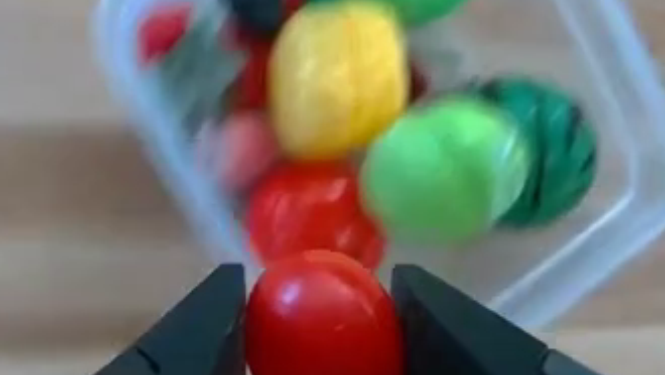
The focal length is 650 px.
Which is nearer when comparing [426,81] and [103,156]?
[103,156]

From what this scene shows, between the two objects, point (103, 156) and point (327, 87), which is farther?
point (103, 156)

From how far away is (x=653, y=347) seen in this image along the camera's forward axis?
0.340m

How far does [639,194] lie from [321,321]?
27.8 cm

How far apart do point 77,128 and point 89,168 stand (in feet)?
0.053

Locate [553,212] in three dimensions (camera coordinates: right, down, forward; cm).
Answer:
(8.2, 0.9, 25.5)

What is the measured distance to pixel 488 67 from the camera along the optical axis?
31.1 centimetres

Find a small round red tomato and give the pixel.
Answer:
(325, 339)

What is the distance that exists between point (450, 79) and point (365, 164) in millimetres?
91

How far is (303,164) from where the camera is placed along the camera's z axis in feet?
0.760

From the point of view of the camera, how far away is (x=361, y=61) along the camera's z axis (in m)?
0.222

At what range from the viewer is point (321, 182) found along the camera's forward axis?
22.8 cm

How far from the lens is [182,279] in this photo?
256 mm

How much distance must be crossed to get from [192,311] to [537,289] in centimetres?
24.6

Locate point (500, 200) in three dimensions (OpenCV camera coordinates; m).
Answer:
(0.055, 0.004, 0.221)

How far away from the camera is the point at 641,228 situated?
0.273m

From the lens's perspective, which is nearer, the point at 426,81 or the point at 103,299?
the point at 103,299

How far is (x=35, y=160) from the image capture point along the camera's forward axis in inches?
9.36
